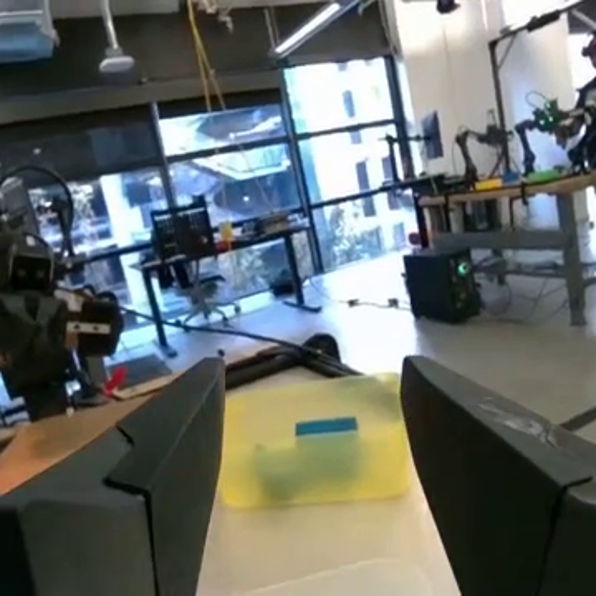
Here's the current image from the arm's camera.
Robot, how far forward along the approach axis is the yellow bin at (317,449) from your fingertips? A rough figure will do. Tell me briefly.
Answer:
Approximately 28 cm.
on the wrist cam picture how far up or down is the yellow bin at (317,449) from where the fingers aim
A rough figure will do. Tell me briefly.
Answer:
Looks like 23 cm down.
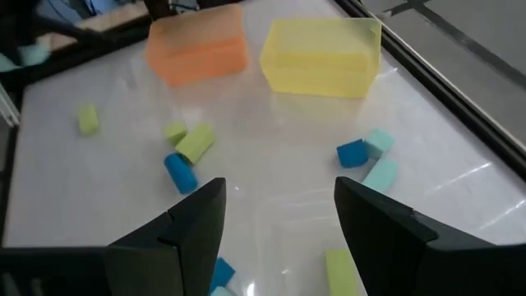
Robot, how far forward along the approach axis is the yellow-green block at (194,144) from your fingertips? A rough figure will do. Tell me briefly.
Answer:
Approximately 30 cm.
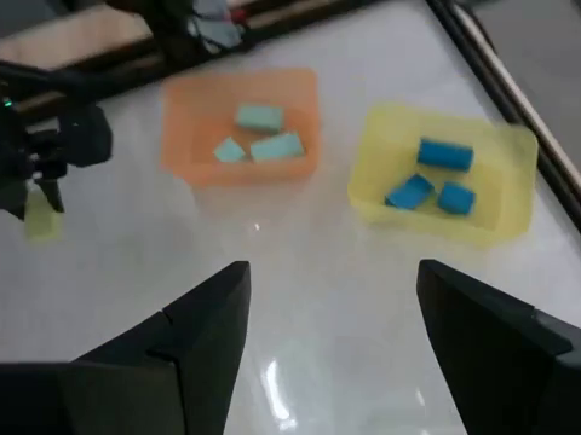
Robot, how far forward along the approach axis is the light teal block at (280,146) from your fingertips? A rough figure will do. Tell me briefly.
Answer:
Approximately 39 cm.
